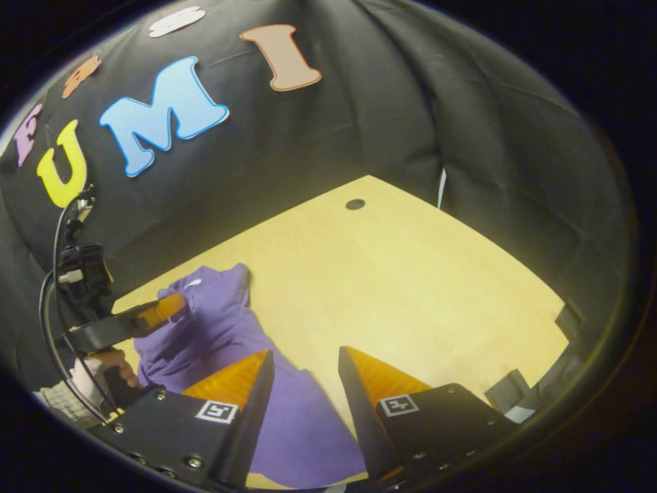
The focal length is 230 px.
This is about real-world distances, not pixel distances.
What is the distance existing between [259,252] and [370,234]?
285 mm

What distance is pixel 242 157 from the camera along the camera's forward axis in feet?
1.734

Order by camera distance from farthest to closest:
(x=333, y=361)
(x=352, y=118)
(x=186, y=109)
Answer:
(x=352, y=118)
(x=186, y=109)
(x=333, y=361)

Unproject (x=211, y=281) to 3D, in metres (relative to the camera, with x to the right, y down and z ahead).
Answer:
(-0.283, 0.097, 0.473)

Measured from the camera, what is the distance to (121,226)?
474 millimetres

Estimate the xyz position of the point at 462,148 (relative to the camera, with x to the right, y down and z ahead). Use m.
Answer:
(0.422, -0.335, 0.521)

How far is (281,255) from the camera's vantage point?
514 mm

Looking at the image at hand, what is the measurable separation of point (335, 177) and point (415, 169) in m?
0.288

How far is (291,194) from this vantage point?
0.663m

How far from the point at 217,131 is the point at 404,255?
56.6 centimetres

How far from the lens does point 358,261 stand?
16.94 inches

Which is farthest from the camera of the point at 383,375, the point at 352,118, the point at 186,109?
the point at 352,118

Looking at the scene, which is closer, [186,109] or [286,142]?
[186,109]

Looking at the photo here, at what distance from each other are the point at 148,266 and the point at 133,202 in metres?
0.279

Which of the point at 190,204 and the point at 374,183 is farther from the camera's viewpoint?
the point at 374,183

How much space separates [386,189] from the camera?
0.628 metres

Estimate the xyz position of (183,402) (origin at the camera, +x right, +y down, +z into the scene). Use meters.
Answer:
(-0.057, 0.075, 0.053)

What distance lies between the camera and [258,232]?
2.083ft

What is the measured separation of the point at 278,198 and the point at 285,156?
150 millimetres

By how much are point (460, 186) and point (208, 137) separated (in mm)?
779

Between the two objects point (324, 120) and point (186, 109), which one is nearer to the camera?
point (186, 109)

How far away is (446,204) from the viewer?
73.4 cm

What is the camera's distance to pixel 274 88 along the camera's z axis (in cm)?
43.9
